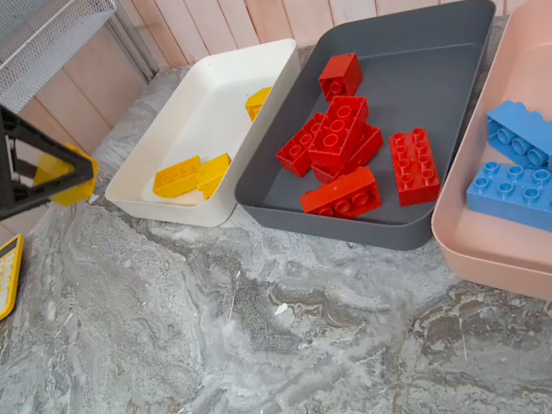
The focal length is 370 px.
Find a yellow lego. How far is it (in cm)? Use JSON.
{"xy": [211, 172], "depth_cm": 41.2}
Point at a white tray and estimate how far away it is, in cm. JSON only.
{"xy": [203, 125], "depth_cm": 54.5}
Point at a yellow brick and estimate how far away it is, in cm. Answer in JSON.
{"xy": [256, 102], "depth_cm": 45.8}
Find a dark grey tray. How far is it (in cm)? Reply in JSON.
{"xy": [416, 48], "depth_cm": 42.8}
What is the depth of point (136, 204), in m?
0.438
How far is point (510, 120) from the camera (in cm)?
28.4
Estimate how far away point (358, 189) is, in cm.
31.2
